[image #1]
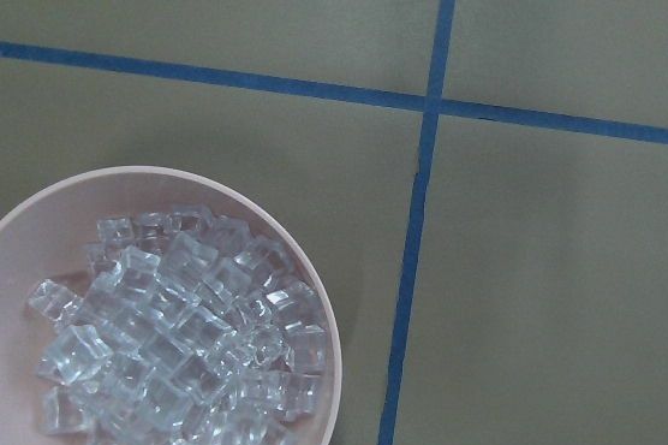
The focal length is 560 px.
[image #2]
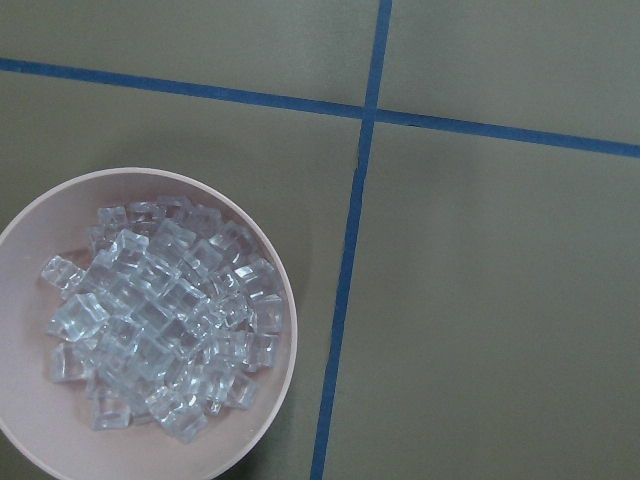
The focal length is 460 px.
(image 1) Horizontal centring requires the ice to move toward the right.
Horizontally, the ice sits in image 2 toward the left.
